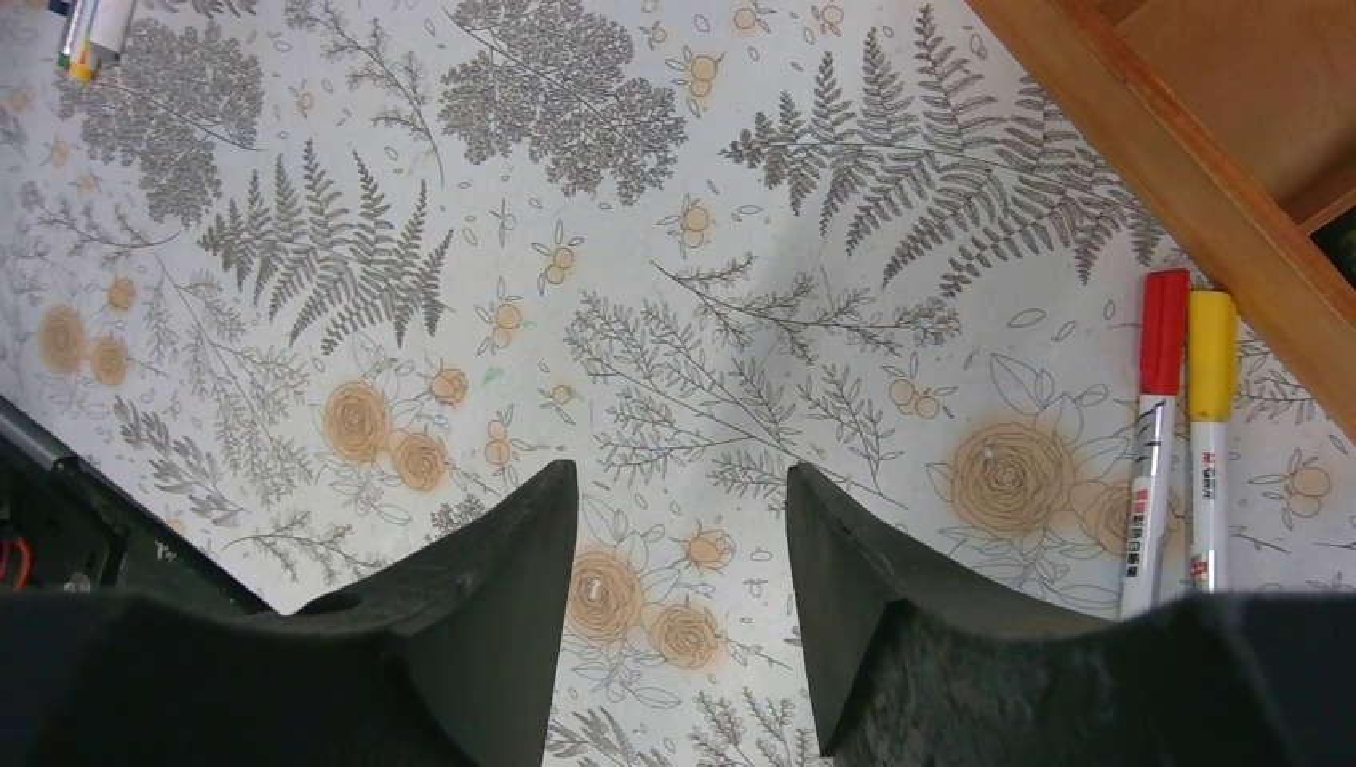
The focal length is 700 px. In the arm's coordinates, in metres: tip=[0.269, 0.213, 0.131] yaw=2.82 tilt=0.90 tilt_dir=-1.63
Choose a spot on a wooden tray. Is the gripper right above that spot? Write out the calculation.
Wooden tray: at (1203, 87)
Spot straight below the gripper: (785, 427)
Gap right in the image ≈ 0.137 m
Gap up in the image ≈ 0.114 m
Image right, in the arm's axes = (cos(yaw), sin(yaw)) = (cos(2.82), sin(2.82)) = (-0.949, 0.316)
Image up, in the arm's axes = (-sin(yaw), cos(yaw)) = (-0.316, -0.949)
Move = gap right · image right + gap up · image up = 0.137 · (-0.949, 0.316) + 0.114 · (-0.316, -0.949) = (-0.166, -0.065) m
Goal = tip + move = (0.269, 0.213) + (-0.166, -0.065) = (0.103, 0.148) m
Distance to move = √((-0.166)² + (-0.065)²) = 0.178 m
Lined up (within 0.02 m)? 0.178 ≥ 0.02, so no
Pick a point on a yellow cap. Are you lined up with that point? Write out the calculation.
Yellow cap: at (1212, 315)
Spot straight below the gripper: (785, 427)
Gap right in the image ≈ 0.139 m
Gap up in the image ≈ 0.040 m
Image right, in the arm's axes = (cos(yaw), sin(yaw)) = (cos(2.82), sin(2.82)) = (-0.949, 0.316)
Image up, in the arm's axes = (-sin(yaw), cos(yaw)) = (-0.316, -0.949)
Move = gap right · image right + gap up · image up = 0.139 · (-0.949, 0.316) + 0.040 · (-0.316, -0.949) = (-0.145, 0.006) m
Goal = tip + move = (0.269, 0.213) + (-0.145, 0.006) = (0.124, 0.219) m
Distance to move = √((-0.145)² + 0.006²) = 0.145 m
Lined up (within 0.02 m)? 0.145 ≥ 0.02, so no
